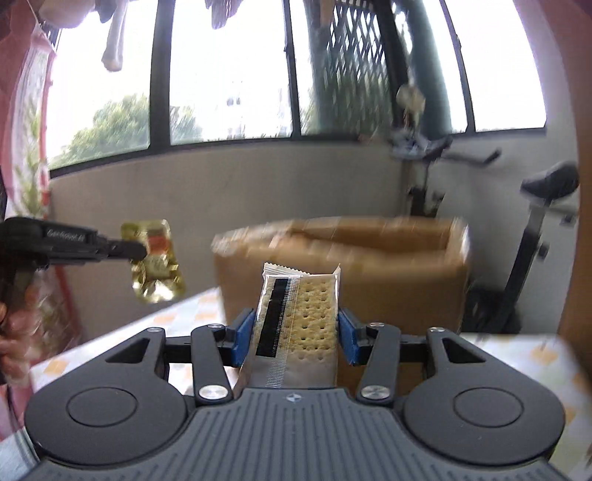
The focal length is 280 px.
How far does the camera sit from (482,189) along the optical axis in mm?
1089

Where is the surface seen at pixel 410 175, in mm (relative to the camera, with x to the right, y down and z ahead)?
(698, -438, 1543)

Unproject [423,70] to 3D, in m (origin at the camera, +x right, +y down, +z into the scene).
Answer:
(0.856, -1.186, 1.429)

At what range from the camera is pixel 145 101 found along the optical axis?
3.796ft

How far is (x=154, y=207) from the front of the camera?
45.79 inches

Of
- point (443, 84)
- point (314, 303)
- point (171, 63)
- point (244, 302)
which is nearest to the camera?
point (314, 303)

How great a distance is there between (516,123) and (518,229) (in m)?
0.545

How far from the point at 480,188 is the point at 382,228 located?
1049 millimetres

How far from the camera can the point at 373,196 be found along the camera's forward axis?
1550 mm

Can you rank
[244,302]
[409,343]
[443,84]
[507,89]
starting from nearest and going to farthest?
[409,343] → [244,302] → [507,89] → [443,84]

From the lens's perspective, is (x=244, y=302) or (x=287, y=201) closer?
(x=244, y=302)

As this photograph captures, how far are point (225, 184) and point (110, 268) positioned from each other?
2.317 feet

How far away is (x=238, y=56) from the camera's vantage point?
128.6 cm

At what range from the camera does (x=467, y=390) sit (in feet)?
0.168

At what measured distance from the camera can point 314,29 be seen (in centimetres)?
145.2

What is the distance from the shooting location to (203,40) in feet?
3.910

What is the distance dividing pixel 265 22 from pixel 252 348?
6.085ft

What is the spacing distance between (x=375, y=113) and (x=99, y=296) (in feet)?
6.580

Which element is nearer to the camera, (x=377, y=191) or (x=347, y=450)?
(x=347, y=450)

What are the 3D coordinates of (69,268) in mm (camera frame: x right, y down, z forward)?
(-1127, 100, 1030)

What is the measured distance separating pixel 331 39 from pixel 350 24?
0.270 metres

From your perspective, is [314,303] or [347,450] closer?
[347,450]

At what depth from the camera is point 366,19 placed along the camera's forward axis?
5.132 feet
